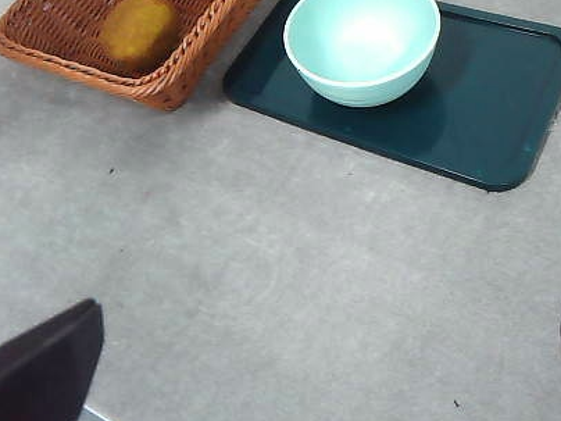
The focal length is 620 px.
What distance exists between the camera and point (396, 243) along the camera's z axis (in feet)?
1.428

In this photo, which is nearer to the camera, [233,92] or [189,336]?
[189,336]

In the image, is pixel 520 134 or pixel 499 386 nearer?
pixel 499 386

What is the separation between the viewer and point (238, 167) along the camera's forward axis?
498mm

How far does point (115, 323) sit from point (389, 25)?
310mm

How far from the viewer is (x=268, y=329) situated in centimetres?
42.5

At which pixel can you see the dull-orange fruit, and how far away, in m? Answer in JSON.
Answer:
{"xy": [138, 28], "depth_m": 0.524}

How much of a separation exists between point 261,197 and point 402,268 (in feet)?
0.398

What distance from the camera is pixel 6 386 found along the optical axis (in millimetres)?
98

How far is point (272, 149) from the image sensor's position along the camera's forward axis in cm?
50.0

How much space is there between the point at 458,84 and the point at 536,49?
0.071m

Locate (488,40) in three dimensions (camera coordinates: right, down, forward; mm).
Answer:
(173, -142, 505)

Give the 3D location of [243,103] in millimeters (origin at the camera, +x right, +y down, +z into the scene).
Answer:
(-31, -90, 527)

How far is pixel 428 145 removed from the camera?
0.466 m

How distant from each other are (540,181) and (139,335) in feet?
0.985

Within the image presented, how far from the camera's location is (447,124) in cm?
47.2

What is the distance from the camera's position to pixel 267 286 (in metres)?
0.440
